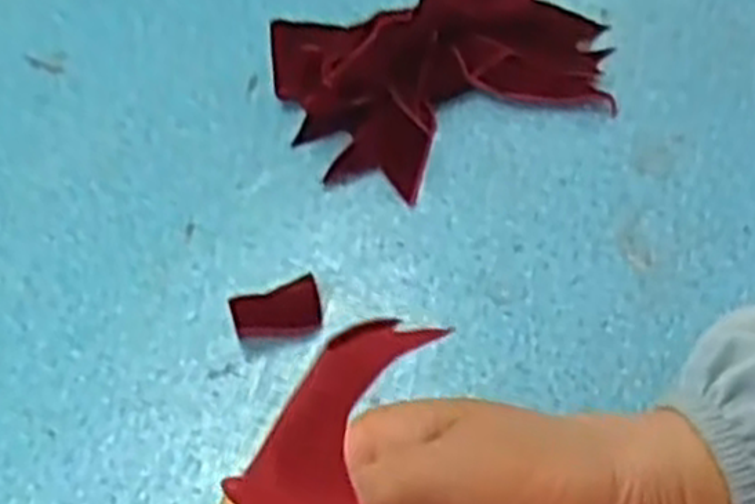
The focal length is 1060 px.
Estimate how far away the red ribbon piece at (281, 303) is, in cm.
41.5
